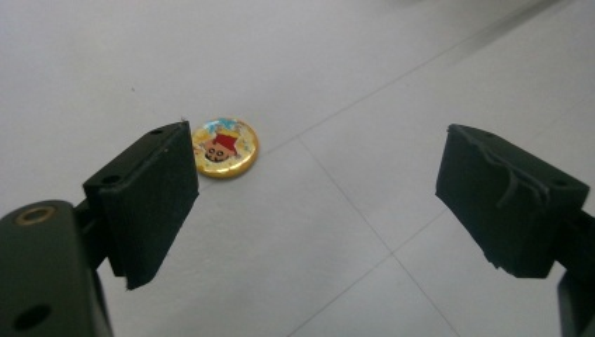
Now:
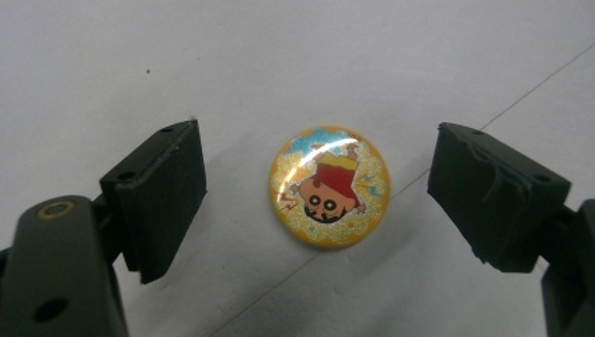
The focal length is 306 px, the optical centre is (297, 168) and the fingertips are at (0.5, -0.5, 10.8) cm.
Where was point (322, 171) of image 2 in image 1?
[219, 137]
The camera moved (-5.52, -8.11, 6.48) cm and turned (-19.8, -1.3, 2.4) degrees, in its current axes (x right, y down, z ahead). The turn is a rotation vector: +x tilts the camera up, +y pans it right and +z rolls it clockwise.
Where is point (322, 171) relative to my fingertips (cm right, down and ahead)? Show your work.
Match in image 1: (219, 137)
Lens distortion: small
Without the rotation = (219, 137) rotated by (19.8, 1.3, -2.4) degrees = (215, 26)
Disparity in y = 26 - 171 = -145 px
Pixels from centre = 26 - 168 = -142 px
Depth = (focal length · move down - pixels from centre · move ahead) / disparity = (306 · (-8.11) - (-142) · 6.48) / (-145) = (-2481.66 - (-920.16)) / (-145) = -1561.5 / (-145) = 10.8 cm
Right of the camera = (x - centre x) · depth / focal length = (322 - 297) · 10.8 / 306 = 0.9 cm
Down from the camera = (y - centre y) · depth / focal length = (171 - 168) · 10.8 / 306 = 0.1 cm
Offset = (right, down, depth) - fingertips = (0.9, 0.1, 10.8) - (0.5, -0.5, 10.8) = (0.4, 0.6, 0.0) cm
Is that point where the fingertips would close? yes
